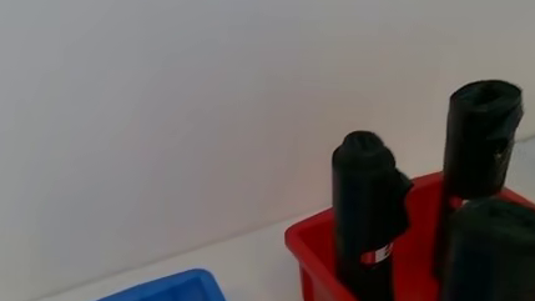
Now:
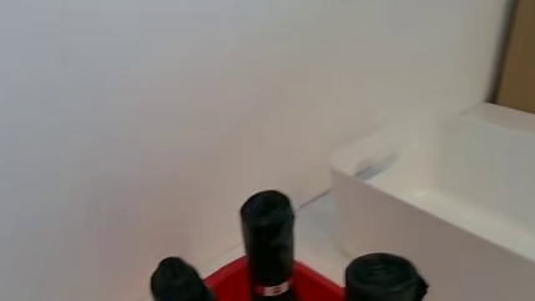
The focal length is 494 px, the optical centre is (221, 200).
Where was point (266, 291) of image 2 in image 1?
[463, 204]
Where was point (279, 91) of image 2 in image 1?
out of view
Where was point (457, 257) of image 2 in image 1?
out of view
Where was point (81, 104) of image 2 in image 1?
out of view
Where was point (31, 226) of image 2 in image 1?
[204, 102]
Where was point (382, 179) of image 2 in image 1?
out of view
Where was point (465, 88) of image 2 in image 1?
out of view
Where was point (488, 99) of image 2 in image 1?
out of view
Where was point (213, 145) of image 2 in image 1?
[413, 46]
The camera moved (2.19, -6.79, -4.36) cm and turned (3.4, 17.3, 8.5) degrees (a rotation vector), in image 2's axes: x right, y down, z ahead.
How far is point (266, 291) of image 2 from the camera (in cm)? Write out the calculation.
Same point in image 1: (463, 204)
Lens distortion: small
With the camera's turn undone = (463, 204) rotated by (-3.4, -17.3, -8.5) degrees = (298, 210)
Disparity in y = 210 - 291 = -81 px
Pixels from centre = 210 - 200 = 10 px
Depth = (focal length * move down - pixels from centre * move ahead) / disparity = (494 * (-6.79) - 10 * (-4.36)) / (-81) = (-3354.26 - (-43.6)) / (-81) = -3310.66 / (-81) = 40.9 cm
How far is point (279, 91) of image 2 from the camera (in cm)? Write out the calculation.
Same point in image 1: out of view, so can't triangulate
Depth by eye ~ 56.2 cm
